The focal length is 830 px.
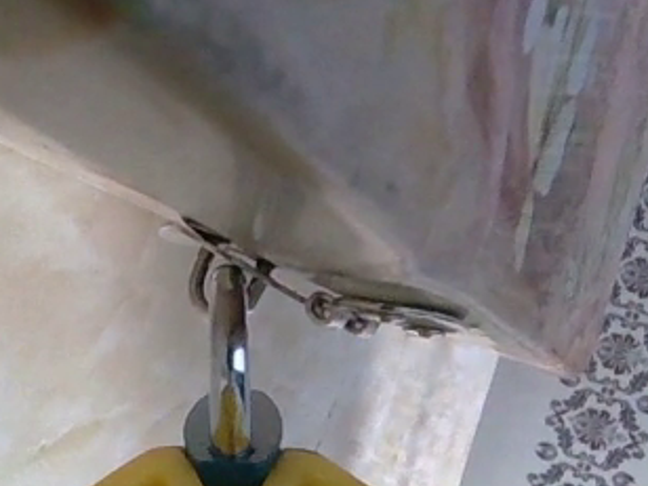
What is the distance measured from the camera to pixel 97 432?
181 mm

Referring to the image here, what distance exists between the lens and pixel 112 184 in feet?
0.504

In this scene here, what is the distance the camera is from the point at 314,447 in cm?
31.5

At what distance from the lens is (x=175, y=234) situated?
0.181 meters

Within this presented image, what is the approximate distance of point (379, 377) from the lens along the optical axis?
14.33 inches

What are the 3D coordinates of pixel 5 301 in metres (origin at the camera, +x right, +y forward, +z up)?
(-0.056, 0.142, -0.011)

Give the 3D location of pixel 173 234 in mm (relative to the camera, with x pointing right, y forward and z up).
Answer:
(-33, 180, 2)

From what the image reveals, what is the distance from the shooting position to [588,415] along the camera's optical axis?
659mm

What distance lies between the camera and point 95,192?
0.156 meters

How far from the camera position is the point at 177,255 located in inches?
7.45

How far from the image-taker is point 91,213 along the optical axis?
156mm
